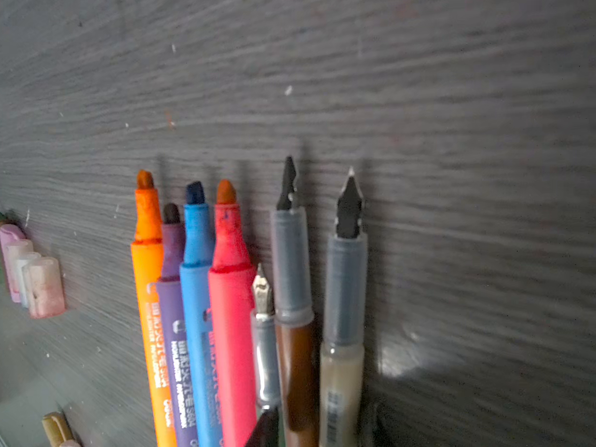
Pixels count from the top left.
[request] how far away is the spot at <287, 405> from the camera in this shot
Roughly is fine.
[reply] 9cm
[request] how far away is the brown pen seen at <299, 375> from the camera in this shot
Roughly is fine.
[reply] 9cm
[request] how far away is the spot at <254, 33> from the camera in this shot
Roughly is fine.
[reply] 9cm
